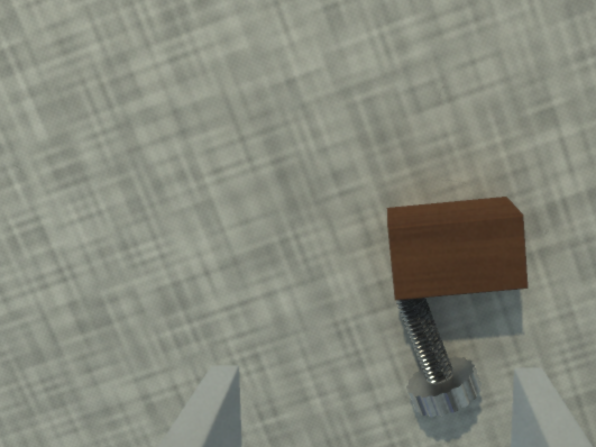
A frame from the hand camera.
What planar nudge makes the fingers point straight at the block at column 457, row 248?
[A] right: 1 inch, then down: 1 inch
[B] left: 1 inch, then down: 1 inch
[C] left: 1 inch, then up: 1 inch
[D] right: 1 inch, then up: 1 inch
D
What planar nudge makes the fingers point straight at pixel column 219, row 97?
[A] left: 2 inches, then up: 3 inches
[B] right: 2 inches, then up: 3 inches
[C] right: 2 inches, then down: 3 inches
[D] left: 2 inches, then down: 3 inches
A
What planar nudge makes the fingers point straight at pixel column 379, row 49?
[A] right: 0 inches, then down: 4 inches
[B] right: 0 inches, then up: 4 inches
B
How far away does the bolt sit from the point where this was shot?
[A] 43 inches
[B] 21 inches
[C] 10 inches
C
